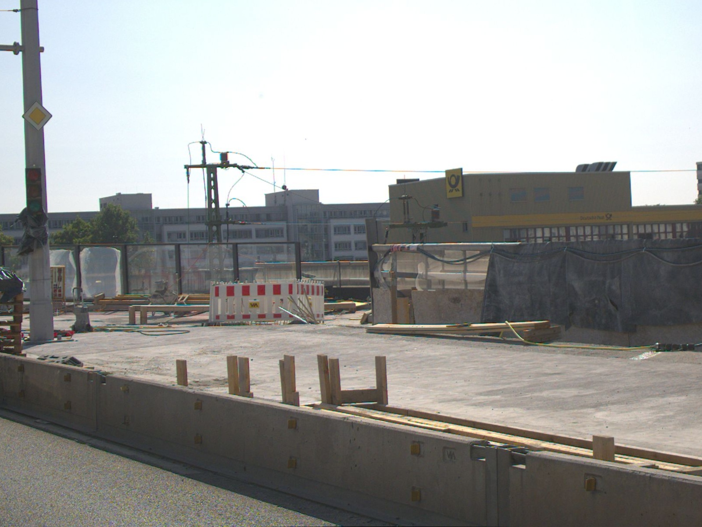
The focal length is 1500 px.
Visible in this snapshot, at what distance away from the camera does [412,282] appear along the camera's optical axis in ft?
97.2

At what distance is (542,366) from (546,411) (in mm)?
3816

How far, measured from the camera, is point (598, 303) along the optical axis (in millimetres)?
22069

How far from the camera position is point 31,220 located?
2734 cm

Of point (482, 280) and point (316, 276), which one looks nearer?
point (482, 280)

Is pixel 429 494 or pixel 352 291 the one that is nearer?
pixel 429 494

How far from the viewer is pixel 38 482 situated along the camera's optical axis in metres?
10.4

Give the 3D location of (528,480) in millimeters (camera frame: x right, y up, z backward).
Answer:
(848, -1032, -7192)

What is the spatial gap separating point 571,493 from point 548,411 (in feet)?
24.3

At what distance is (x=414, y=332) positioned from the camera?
78.0 ft

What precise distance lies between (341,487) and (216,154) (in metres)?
52.4

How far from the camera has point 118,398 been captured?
40.6 ft

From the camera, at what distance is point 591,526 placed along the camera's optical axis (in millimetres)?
6771

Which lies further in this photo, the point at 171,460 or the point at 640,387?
the point at 640,387

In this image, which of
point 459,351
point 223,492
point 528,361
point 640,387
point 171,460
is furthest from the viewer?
point 459,351

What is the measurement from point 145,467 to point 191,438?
1.26ft

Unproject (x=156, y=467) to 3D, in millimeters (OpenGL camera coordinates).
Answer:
(-1400, -1454, -10842)

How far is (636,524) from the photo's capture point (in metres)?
6.50

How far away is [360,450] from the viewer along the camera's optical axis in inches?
341

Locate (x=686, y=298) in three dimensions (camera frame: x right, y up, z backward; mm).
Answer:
(4535, -469, -20256)

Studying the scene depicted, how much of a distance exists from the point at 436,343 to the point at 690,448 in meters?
10.6

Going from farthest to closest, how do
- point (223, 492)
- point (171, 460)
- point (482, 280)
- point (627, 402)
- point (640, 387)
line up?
point (482, 280), point (640, 387), point (627, 402), point (171, 460), point (223, 492)

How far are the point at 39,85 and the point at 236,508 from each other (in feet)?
64.9
